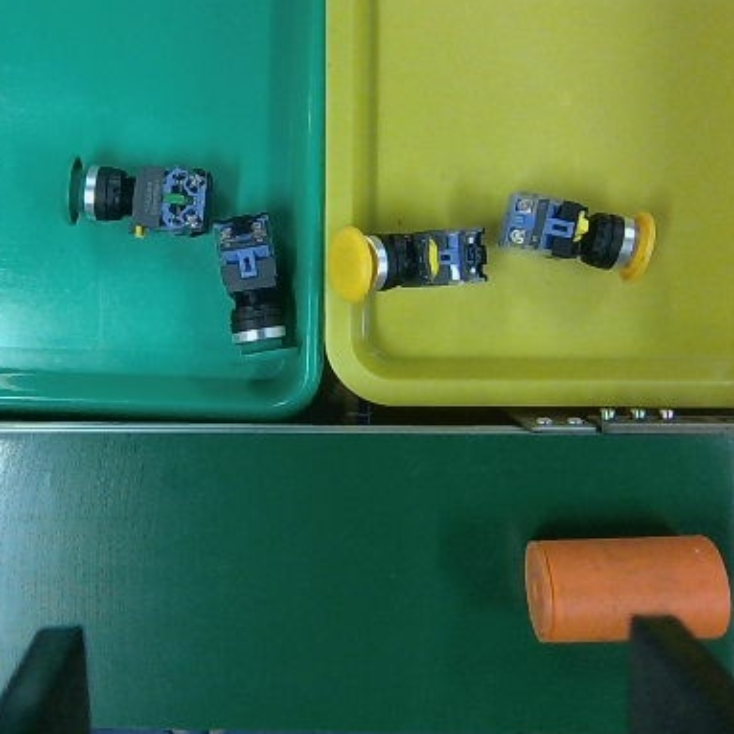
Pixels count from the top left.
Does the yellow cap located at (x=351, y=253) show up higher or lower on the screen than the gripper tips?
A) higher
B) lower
A
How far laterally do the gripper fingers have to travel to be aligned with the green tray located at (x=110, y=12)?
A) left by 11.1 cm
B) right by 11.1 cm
A
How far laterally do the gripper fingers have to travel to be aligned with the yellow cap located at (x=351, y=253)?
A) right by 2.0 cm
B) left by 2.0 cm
A
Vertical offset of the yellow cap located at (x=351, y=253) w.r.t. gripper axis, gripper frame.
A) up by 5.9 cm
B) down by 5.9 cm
A
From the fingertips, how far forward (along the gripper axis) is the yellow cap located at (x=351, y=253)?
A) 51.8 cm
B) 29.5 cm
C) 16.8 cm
B
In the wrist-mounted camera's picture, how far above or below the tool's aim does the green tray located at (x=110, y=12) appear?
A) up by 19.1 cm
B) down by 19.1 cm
A
